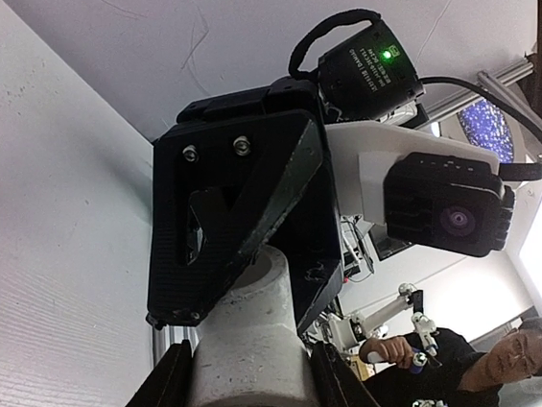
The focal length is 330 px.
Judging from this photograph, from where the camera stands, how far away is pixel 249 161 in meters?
0.116

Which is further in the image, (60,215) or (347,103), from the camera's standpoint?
(60,215)

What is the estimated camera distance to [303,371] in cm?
7.7

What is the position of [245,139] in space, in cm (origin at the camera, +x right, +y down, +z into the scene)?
(-0.9, -2.2, 11.3)

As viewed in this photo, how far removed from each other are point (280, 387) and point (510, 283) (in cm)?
485.6

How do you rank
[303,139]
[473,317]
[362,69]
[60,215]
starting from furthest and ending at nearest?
1. [473,317]
2. [60,215]
3. [362,69]
4. [303,139]

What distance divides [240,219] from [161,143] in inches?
2.08

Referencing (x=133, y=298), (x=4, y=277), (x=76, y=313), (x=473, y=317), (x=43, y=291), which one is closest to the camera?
(x=4, y=277)

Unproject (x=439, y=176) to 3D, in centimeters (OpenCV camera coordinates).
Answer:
(6.4, -1.0, 11.3)

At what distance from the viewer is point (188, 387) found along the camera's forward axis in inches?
3.07

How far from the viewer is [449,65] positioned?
2.062 feet

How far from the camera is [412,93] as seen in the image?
17.9 cm

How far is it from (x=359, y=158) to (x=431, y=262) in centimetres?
425.9

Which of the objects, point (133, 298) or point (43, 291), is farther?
point (133, 298)

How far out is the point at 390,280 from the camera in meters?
3.844

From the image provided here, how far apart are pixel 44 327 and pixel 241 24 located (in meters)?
0.527

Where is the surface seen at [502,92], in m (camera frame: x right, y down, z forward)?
(0.574, -0.264, 0.635)

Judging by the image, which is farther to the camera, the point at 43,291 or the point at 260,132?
the point at 43,291

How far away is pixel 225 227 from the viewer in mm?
91

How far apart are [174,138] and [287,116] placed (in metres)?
0.045

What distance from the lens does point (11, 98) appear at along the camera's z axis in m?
0.306

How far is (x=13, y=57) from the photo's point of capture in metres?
0.325
